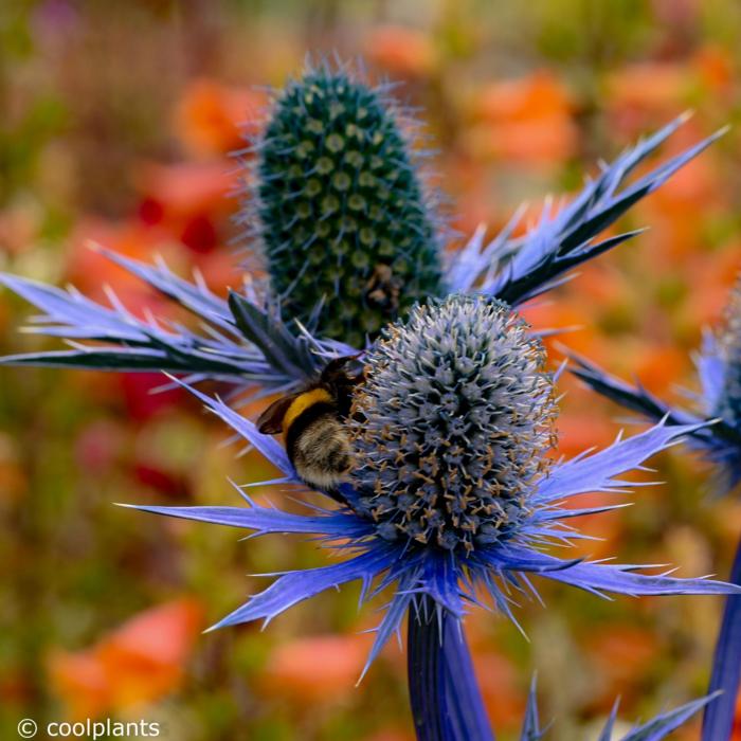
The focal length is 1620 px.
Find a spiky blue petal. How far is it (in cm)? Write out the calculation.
Location: (566, 228)
Opposite edges: (452, 289), (721, 132)
Apparent span = √((721 - 452)² + (289 - 132)²) = 311 px
Physical span ≈ 4.0 cm
Distance = focal length × physical span / apparent span = 1620 × 4.0 / 311 = 20.8 cm
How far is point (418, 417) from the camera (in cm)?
18.7
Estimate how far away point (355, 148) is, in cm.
21.5
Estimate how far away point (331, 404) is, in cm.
19.4
